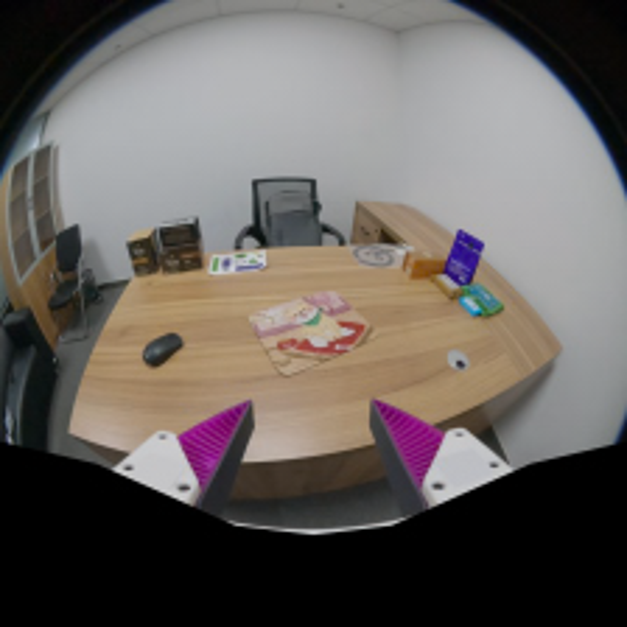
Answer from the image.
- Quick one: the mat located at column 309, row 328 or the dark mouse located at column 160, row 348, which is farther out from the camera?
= mat
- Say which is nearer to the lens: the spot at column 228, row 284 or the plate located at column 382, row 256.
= spot at column 228, row 284
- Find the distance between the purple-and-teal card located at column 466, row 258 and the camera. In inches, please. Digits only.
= 29.5
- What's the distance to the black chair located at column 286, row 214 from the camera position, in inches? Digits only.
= 53.5
